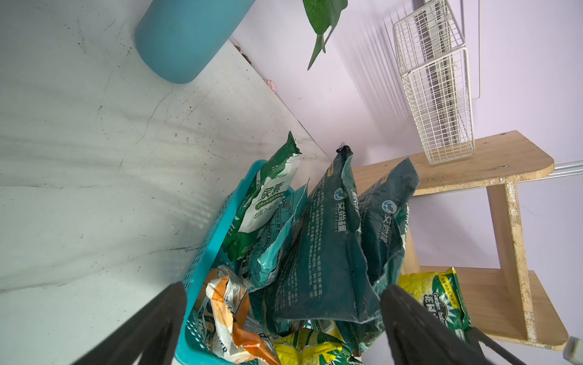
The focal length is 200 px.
Using depth, how far is the spot at (67, 258) from the spot at (208, 352)? Answer in a sentence. -> The vector from the spot at (67, 258) to the spot at (208, 352) has a length of 7.2 inches.
Using depth, how far is the spot at (265, 140) from the spot at (369, 205)? Answer in a sentence. -> The vector from the spot at (265, 140) to the spot at (369, 205) has a length of 12.5 inches.
Using depth, how far is the spot at (303, 57) from the spot at (198, 342)? Answer in a sentence. -> The vector from the spot at (303, 57) to the spot at (198, 342) has a length of 21.2 inches.
Which lies at a shorter distance from the camera: the spot at (369, 205) or the spot at (303, 57)? Answer in a sentence. -> Looking at the spot at (369, 205) and the spot at (303, 57), the camera sits closer to the spot at (369, 205).
Which one is more in the foreground, the spot at (208, 352) or the spot at (265, 140)? Answer in a sentence. -> Out of the spot at (208, 352) and the spot at (265, 140), closest to the camera is the spot at (208, 352).
